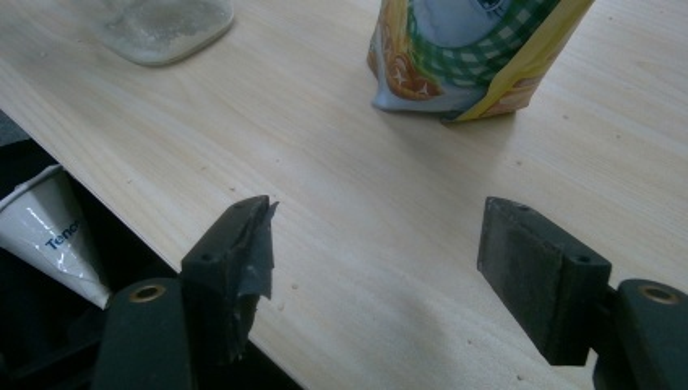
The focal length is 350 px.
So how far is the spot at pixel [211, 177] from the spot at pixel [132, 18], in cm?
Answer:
~13.4 centimetres.
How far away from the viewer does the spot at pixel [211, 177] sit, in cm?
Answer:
~15.8 centimetres.
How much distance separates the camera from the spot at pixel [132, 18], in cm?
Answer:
~21.3 centimetres.
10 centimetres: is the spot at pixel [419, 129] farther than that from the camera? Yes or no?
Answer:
Yes.
